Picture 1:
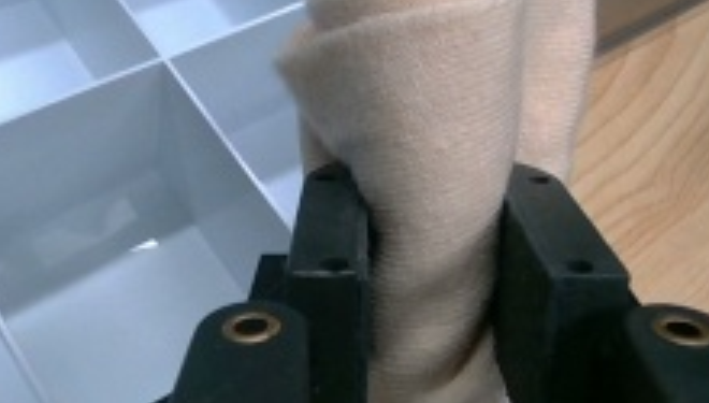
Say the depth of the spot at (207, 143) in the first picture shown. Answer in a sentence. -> The camera is separated from the spot at (207, 143) in the first picture shown by 0.177 meters.
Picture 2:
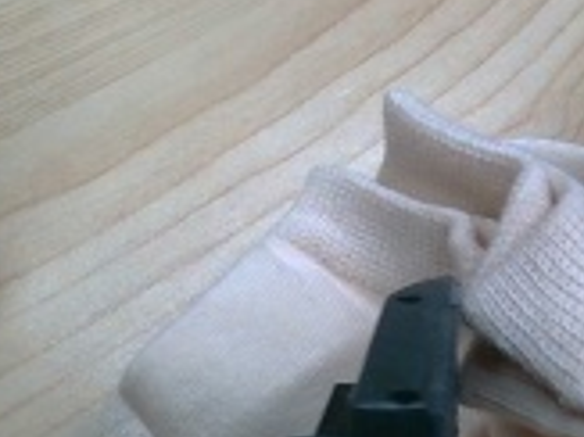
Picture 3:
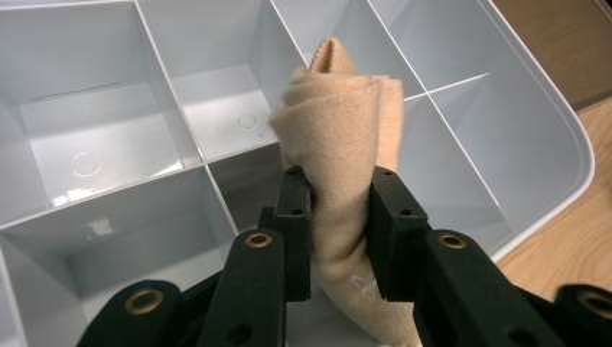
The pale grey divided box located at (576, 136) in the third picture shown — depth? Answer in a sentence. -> The pale grey divided box located at (576, 136) in the third picture shown is at a depth of 0.165 meters.
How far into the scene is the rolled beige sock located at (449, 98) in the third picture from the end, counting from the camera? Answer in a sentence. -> From where the picture was taken, the rolled beige sock located at (449, 98) in the third picture from the end is about 0.079 meters away.
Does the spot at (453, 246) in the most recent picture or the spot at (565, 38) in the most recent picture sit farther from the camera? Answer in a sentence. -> Out of the spot at (453, 246) in the most recent picture and the spot at (565, 38) in the most recent picture, the one further from the camera is the spot at (565, 38) in the most recent picture.
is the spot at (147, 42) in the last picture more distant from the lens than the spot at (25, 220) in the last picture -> yes
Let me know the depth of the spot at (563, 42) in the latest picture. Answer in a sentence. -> Relative to the camera, the spot at (563, 42) in the latest picture sits at a depth of 0.364 meters.
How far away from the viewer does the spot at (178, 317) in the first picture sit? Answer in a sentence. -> Looking through the camera, the spot at (178, 317) in the first picture is about 0.202 meters away.
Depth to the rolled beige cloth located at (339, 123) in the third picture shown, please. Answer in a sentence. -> The rolled beige cloth located at (339, 123) in the third picture shown is at a depth of 0.076 meters.
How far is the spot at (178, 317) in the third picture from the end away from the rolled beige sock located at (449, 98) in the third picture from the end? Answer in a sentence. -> The distance separating the spot at (178, 317) in the third picture from the end and the rolled beige sock located at (449, 98) in the third picture from the end is roughly 0.144 meters.
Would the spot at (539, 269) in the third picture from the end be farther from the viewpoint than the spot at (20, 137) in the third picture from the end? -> no
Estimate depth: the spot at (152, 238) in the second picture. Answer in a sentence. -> The z-distance from the camera to the spot at (152, 238) in the second picture is 0.160 meters.
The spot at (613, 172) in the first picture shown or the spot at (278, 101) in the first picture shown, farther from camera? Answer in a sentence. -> Between the spot at (278, 101) in the first picture shown and the spot at (613, 172) in the first picture shown, the one that lies farther from the camera is the spot at (613, 172) in the first picture shown.
